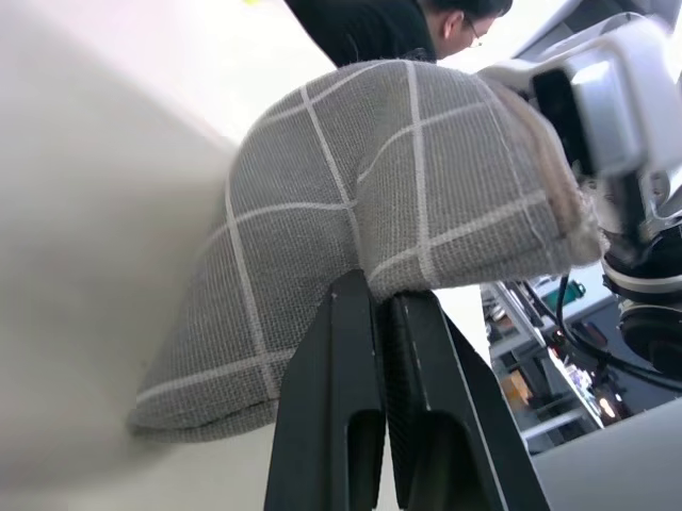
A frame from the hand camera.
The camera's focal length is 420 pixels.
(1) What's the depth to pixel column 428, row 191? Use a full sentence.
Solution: Pixel column 428, row 191 is at a depth of 86 millimeters.
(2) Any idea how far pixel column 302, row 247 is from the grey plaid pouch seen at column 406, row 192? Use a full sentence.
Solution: The real-world distance between pixel column 302, row 247 and the grey plaid pouch seen at column 406, row 192 is approximately 33 millimeters.
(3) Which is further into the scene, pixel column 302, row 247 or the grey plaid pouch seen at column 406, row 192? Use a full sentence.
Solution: Between pixel column 302, row 247 and the grey plaid pouch seen at column 406, row 192, the greater distance from the camera belongs to pixel column 302, row 247.
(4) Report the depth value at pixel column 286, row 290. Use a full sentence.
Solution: The depth of pixel column 286, row 290 is 103 millimeters.
